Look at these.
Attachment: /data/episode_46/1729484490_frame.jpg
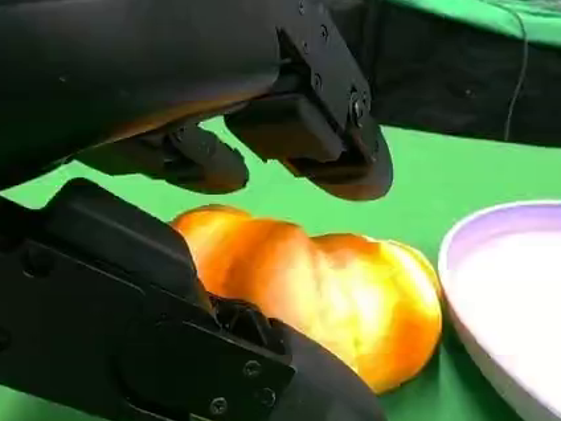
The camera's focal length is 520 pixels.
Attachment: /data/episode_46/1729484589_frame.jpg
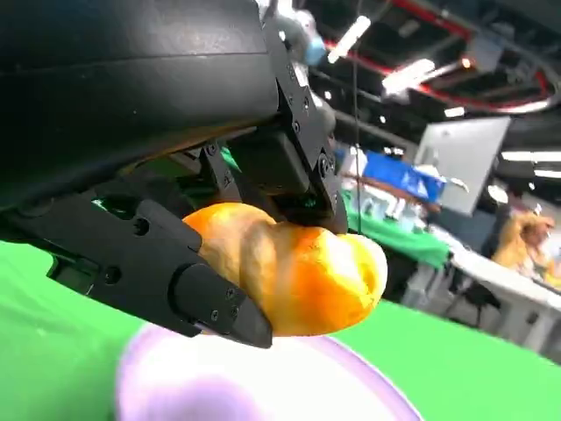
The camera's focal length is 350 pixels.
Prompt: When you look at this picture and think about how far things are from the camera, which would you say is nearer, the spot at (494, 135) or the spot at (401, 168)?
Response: spot at (401, 168)

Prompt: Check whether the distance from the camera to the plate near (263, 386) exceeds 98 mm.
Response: Yes

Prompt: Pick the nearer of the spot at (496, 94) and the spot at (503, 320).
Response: spot at (503, 320)

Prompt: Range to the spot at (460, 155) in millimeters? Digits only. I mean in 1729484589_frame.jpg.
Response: 1323

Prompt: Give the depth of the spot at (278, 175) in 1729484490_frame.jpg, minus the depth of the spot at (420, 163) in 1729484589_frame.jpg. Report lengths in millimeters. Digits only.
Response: -1208

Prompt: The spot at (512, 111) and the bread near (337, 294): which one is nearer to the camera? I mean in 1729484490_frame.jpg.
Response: bread near (337, 294)

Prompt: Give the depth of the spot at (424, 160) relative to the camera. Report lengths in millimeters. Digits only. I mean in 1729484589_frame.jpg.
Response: 1518

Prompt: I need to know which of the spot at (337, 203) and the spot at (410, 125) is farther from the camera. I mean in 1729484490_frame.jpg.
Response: spot at (410, 125)

